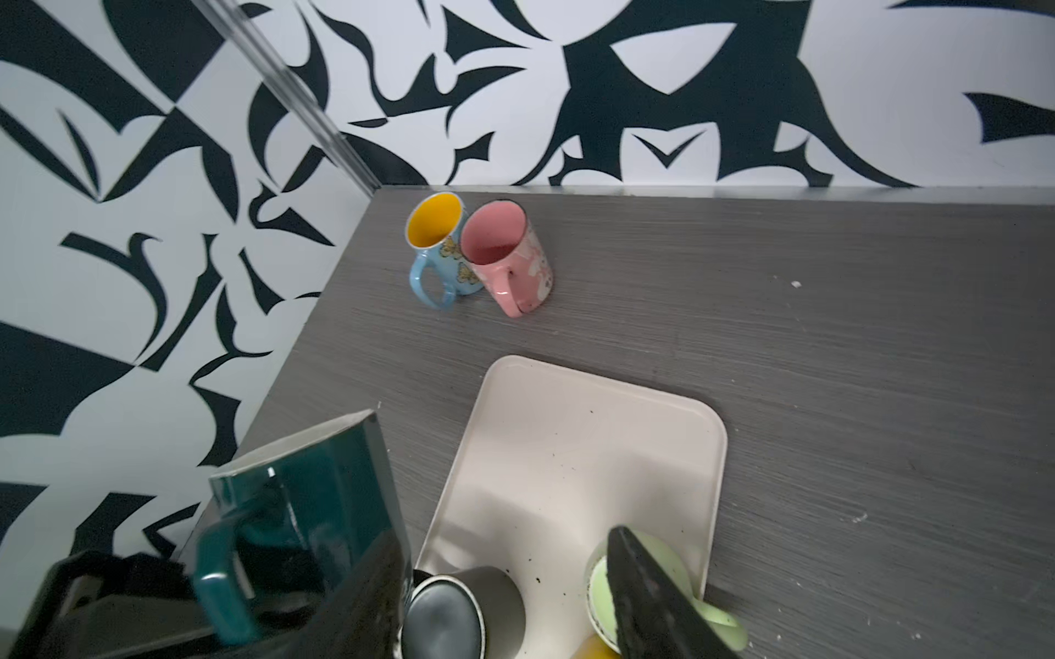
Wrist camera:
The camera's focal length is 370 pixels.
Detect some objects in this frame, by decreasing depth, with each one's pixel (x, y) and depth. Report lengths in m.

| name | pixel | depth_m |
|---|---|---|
| blue mug | [433, 229] | 0.515 |
| pink mug | [499, 243] | 0.466 |
| white tray | [549, 458] | 0.411 |
| dark gray mug | [475, 613] | 0.292 |

